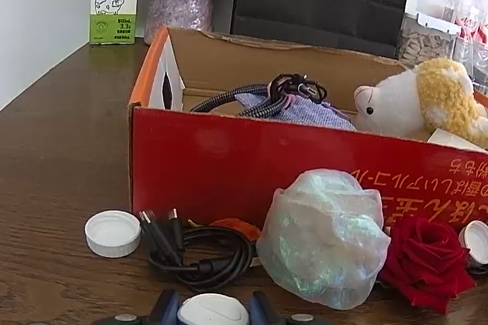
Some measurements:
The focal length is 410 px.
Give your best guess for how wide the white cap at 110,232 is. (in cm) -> 2.9 cm.
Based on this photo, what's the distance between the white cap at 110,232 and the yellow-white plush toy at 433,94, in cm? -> 28.2 cm.
